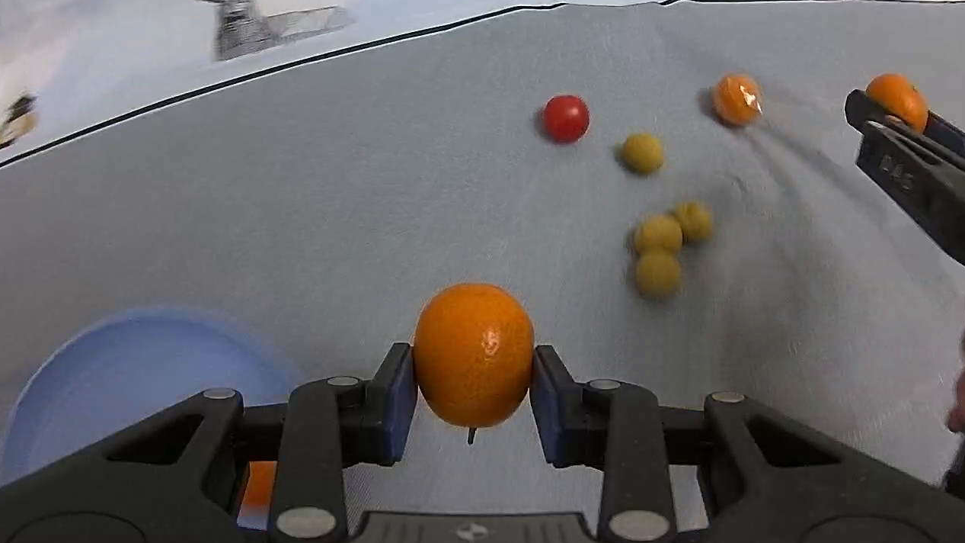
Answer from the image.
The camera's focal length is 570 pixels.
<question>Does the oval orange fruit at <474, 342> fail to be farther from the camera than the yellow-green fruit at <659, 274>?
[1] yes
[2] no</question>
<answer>[1] yes</answer>
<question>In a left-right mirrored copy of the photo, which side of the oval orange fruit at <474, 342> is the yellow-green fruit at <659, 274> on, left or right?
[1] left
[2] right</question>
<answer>[1] left</answer>
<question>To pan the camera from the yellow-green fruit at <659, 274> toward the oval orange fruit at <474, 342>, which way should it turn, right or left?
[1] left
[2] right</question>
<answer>[1] left</answer>
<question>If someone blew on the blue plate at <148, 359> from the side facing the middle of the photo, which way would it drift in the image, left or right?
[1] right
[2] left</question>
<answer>[2] left</answer>
